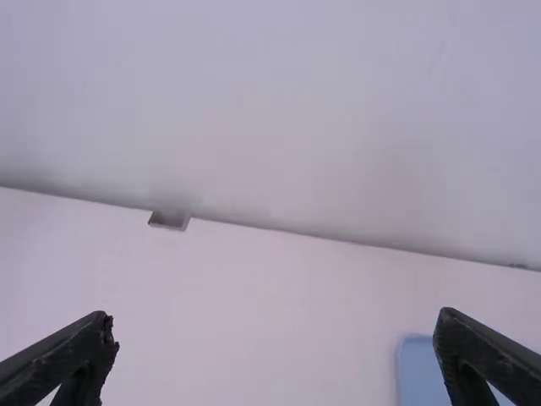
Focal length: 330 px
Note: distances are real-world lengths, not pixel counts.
dist the spot at pixel (337, 37) to the spot at pixel (405, 366) ... 0.390 meters
dist the spot at pixel (103, 300) to the spot at pixel (211, 52) ... 0.352 meters
dist the spot at pixel (95, 144) to the spot at pixel (120, 101) ... 0.103 meters
nearer of the spot at pixel (95, 144) and the spot at pixel (211, 52) ... the spot at pixel (211, 52)
nearer item, the spot at pixel (405, 366) vs the spot at pixel (337, 37) ... the spot at pixel (337, 37)
